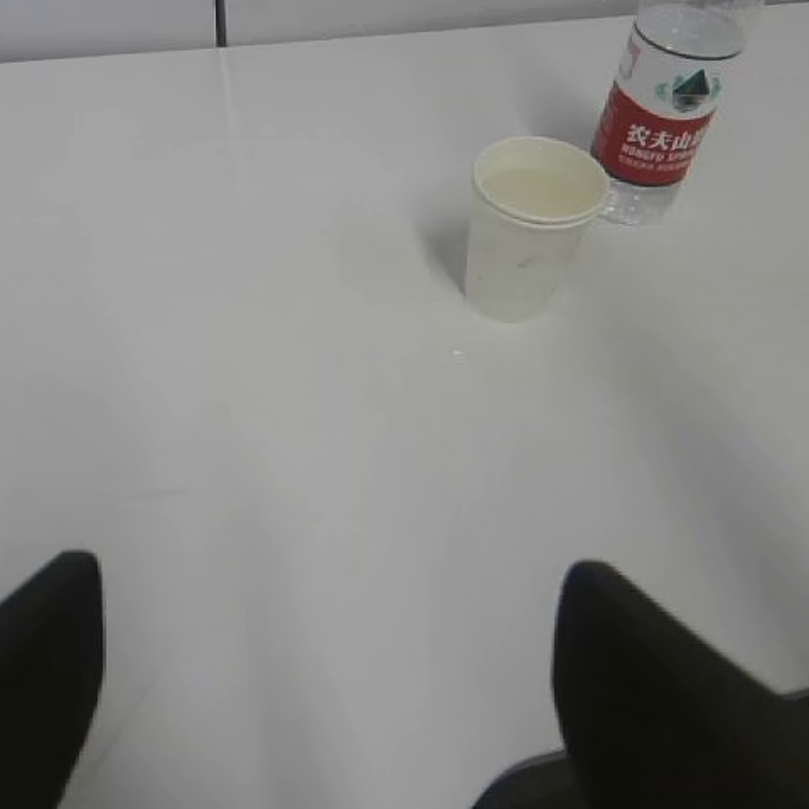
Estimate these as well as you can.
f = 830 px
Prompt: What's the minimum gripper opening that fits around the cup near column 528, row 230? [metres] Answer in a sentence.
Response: The breadth of the cup near column 528, row 230 is about 0.061 metres.

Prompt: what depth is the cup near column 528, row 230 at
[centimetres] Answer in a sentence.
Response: The cup near column 528, row 230 lies at roughly 42.1 centimetres from the camera.

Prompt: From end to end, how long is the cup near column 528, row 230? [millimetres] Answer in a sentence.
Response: The length of the cup near column 528, row 230 is about 102 millimetres.

